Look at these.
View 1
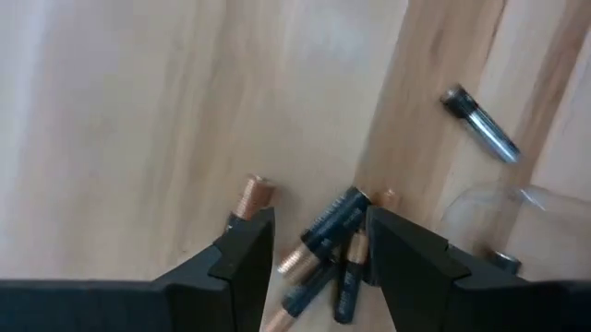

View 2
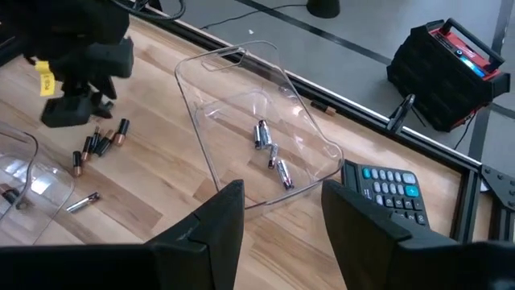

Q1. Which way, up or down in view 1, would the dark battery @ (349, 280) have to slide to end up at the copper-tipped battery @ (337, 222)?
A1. up

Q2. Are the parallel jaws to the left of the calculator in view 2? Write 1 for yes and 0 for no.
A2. 1

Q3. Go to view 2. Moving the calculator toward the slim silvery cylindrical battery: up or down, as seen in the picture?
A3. up

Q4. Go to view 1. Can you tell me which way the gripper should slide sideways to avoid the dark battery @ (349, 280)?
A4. left

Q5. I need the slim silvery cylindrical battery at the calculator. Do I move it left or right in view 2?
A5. right

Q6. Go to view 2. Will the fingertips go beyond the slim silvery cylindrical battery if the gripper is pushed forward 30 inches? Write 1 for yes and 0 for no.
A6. 1

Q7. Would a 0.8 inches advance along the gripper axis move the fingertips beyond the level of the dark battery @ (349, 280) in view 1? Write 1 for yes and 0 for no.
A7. 1

